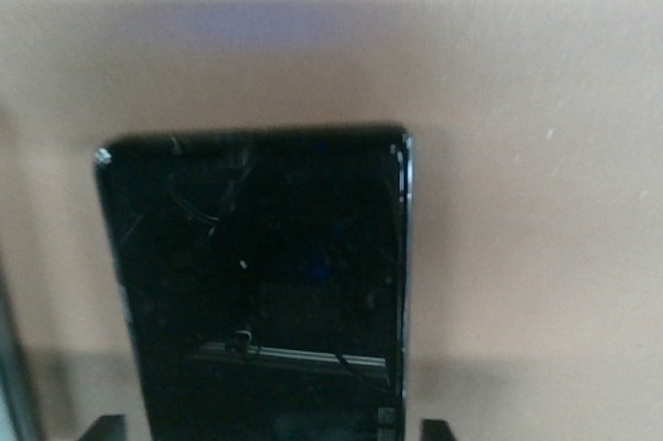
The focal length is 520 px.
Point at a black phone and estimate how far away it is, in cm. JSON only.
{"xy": [262, 321], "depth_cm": 12.7}
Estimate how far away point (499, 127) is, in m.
0.118
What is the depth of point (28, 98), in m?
0.117
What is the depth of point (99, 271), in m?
0.135
